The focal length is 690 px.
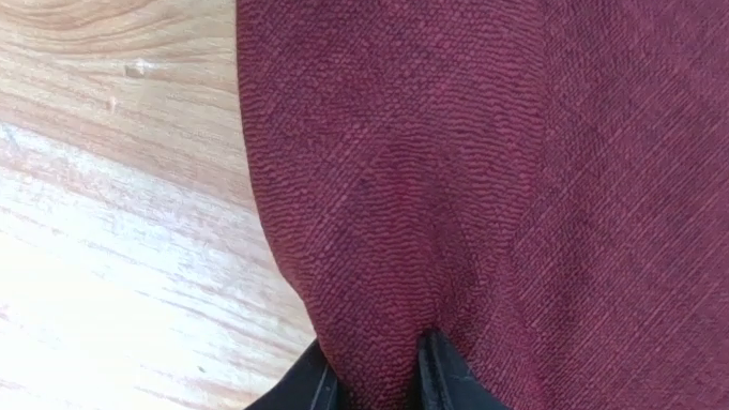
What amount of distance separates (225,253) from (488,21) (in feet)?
0.252

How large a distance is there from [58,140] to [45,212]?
17 millimetres

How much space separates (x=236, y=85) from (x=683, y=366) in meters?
0.122

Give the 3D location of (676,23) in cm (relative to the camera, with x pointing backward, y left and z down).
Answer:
(-16.1, -7.2, -4.2)

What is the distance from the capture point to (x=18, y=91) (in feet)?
0.523

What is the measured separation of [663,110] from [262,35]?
0.302 feet

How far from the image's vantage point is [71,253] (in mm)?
158

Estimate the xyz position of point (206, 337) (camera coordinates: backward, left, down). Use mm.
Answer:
(-158, 36, 31)

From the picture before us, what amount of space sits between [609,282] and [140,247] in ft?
0.355

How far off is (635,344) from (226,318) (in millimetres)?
95

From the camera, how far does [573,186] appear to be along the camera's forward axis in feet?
0.520

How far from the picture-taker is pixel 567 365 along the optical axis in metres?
0.156

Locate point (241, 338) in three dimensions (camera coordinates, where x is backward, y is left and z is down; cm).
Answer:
(-15.8, 2.8, 3.1)

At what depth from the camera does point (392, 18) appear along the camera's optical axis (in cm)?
14.7

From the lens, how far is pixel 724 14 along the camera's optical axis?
161mm

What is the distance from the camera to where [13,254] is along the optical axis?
158 mm

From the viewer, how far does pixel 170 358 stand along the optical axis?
15.7 centimetres

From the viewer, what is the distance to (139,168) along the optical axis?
0.522 feet
